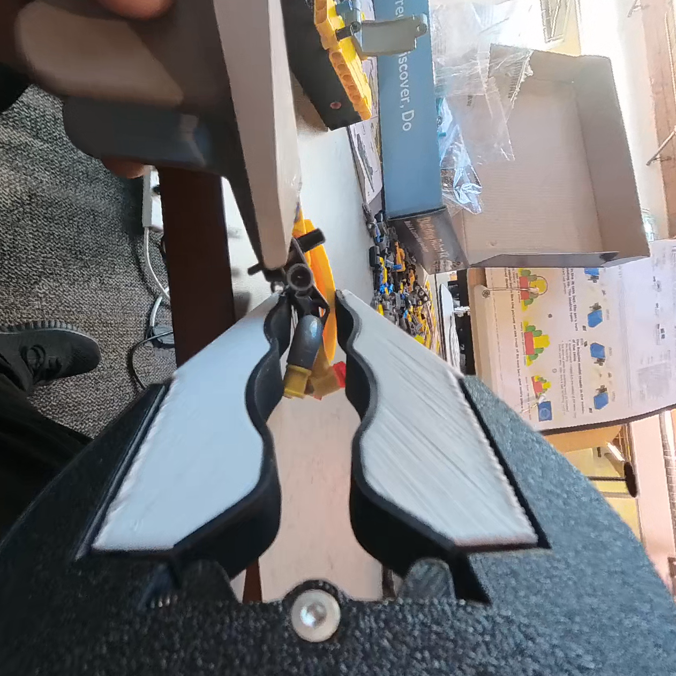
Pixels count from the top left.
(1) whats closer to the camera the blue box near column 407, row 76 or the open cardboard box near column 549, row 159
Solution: the blue box
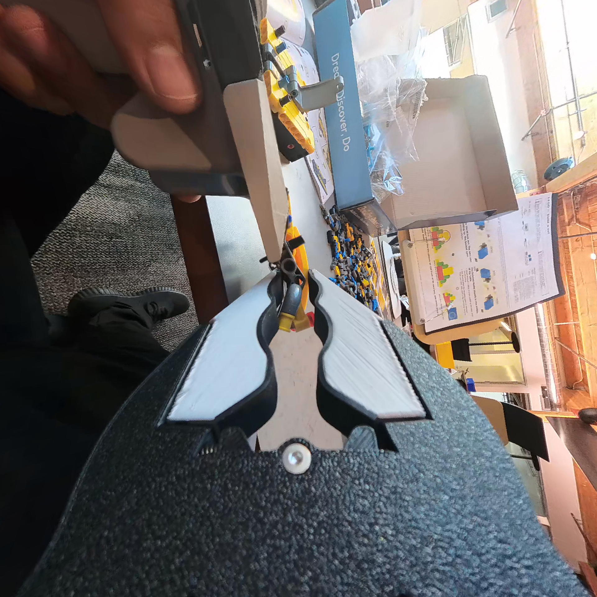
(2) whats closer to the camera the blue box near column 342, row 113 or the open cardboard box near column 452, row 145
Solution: the blue box
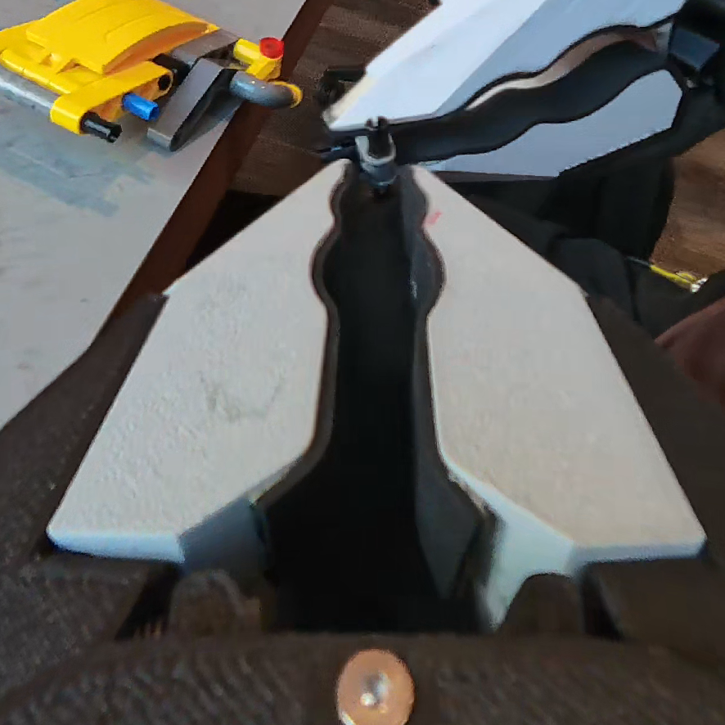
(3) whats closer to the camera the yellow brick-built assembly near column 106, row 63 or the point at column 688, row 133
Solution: the yellow brick-built assembly near column 106, row 63
